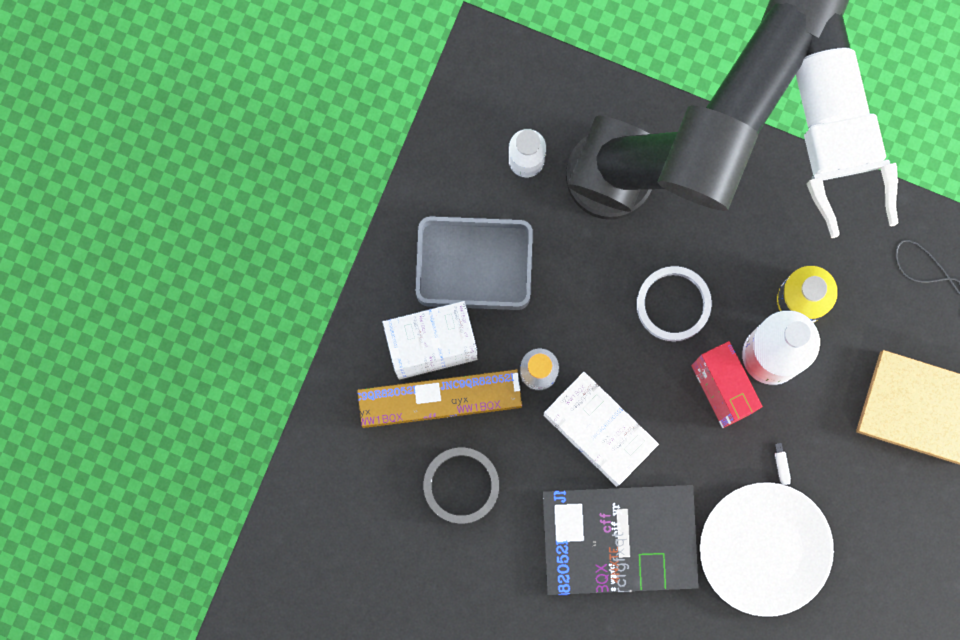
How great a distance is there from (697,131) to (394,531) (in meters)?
0.713

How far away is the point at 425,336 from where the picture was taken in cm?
338.0

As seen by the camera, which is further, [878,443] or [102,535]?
[102,535]

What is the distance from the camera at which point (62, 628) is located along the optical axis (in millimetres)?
4272

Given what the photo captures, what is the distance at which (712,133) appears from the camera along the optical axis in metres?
3.112

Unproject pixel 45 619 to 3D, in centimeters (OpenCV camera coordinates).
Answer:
(-66.5, 45.8, 427.4)

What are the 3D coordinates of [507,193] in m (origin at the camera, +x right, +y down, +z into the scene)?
(0.035, -0.161, 3.556)

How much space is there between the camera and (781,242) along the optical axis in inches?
139.71

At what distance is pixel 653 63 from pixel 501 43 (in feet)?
2.669

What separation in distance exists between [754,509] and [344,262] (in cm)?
103.6

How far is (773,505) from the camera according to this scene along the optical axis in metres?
3.509

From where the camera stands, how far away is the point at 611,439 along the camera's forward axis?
3.457 m

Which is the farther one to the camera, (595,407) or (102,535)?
(102,535)

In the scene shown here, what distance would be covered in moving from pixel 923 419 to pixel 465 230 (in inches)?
24.54

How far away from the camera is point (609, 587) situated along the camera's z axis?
3.490 m

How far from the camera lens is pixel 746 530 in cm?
351.1

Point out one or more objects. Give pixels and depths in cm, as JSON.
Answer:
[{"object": "plate", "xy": [766, 549], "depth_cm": 350.9}]
